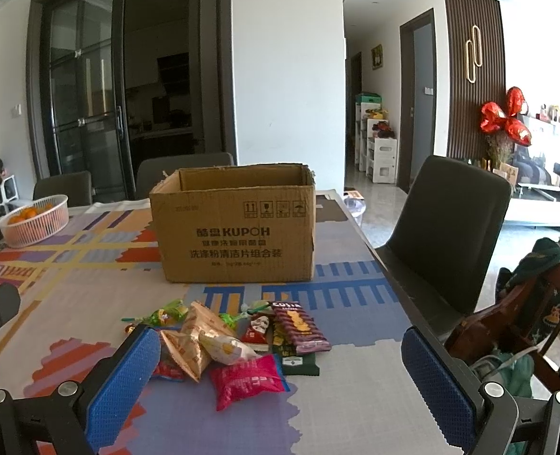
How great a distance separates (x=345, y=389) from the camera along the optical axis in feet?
0.85

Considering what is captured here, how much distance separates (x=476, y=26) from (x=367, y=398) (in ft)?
9.60

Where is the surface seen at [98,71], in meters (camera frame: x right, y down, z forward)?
(-1.186, -1.040, 1.461)

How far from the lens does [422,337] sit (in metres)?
0.09

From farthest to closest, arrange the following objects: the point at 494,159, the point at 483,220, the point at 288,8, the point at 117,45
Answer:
the point at 494,159, the point at 117,45, the point at 288,8, the point at 483,220

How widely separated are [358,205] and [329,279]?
72.96 inches

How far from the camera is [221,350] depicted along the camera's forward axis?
0.26 meters

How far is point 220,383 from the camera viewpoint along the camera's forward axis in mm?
257

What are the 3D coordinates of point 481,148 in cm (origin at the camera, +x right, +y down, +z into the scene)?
(187.2, -75.7, 220.1)

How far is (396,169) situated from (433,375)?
388.7 centimetres

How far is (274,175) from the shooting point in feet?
1.69

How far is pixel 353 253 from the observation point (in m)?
0.52

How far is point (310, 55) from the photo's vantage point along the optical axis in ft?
4.49

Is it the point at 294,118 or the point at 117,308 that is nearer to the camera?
the point at 117,308

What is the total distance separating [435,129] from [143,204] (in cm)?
262.6

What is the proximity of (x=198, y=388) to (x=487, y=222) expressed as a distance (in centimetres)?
69.8

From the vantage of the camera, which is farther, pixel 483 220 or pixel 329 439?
pixel 483 220

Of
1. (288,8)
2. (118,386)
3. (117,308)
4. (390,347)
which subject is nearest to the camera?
(118,386)

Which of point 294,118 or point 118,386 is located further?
point 294,118

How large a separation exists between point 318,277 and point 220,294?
6.04 inches

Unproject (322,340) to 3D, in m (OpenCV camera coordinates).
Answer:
(0.047, 0.125, 0.307)

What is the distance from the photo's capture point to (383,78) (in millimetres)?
3600

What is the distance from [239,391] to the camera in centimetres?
24.0
